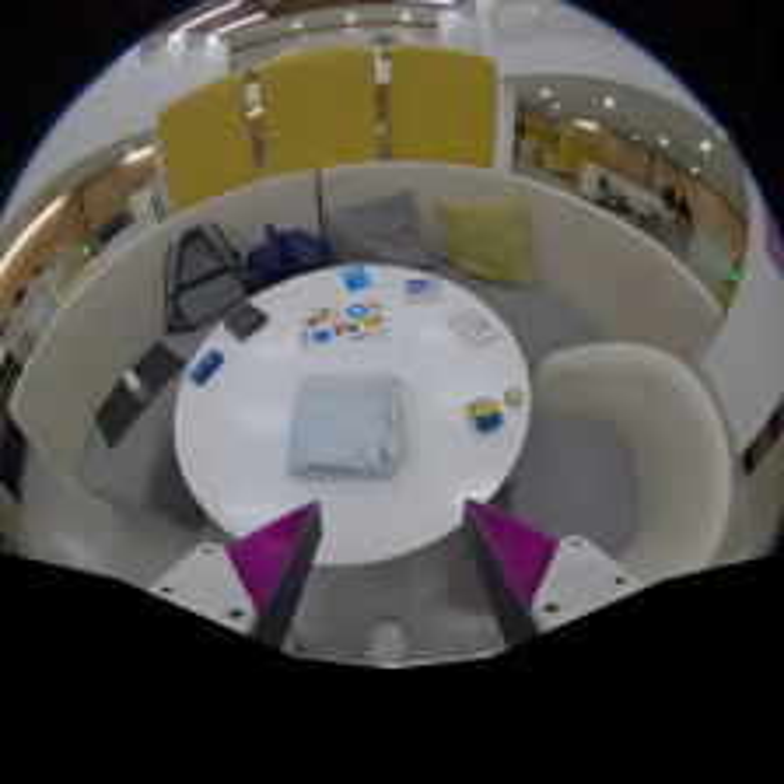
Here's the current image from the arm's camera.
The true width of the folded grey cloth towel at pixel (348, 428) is 189 mm.
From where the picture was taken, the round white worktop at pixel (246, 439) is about 546 mm away.
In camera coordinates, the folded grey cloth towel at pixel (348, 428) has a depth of 514 mm.
